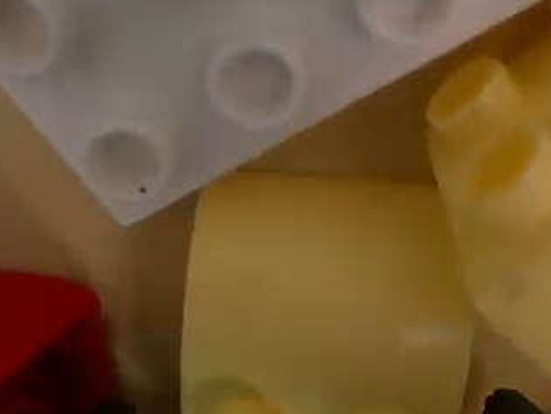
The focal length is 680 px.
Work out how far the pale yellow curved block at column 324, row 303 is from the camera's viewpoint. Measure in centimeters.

around 7.5 centimeters

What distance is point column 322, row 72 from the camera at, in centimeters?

around 6.9 centimeters

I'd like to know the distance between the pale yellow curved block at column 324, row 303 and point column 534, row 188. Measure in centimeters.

around 2.9 centimeters

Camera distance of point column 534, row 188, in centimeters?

around 5.3 centimeters

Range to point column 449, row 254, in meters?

around 0.077 meters

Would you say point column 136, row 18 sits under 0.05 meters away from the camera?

no

